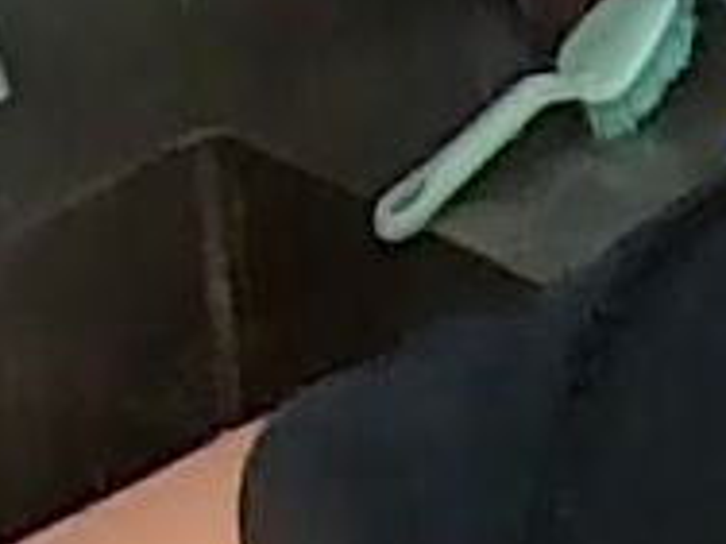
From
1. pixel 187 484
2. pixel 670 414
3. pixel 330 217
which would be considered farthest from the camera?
pixel 330 217

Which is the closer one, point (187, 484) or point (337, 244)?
point (187, 484)

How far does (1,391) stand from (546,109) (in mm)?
339

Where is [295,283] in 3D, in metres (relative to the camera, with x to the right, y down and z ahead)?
(-0.036, 0.006, 1.203)

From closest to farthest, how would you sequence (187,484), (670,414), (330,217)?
1. (670,414)
2. (187,484)
3. (330,217)

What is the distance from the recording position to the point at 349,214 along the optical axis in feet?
3.98

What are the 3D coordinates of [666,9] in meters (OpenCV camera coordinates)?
(0.179, -0.156, 1.280)

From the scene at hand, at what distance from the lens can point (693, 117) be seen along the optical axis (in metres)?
1.27

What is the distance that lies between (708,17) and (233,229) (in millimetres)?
323

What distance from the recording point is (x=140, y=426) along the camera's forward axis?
4.007 feet

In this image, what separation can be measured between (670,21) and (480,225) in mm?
173

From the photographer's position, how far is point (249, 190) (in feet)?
3.90

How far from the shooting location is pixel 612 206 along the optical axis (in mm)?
1268

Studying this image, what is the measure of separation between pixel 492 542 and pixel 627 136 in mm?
971

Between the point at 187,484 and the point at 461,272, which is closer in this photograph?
the point at 187,484

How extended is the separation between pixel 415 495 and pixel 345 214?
2.903 ft

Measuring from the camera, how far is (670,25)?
127.3cm

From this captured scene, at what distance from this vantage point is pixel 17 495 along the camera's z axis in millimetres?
1212

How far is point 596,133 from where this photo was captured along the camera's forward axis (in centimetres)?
127.5

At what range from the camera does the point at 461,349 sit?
335 millimetres

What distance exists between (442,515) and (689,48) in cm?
98.3

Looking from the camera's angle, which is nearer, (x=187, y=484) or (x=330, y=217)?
(x=187, y=484)

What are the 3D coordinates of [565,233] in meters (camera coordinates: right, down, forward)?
(0.116, -0.022, 1.252)
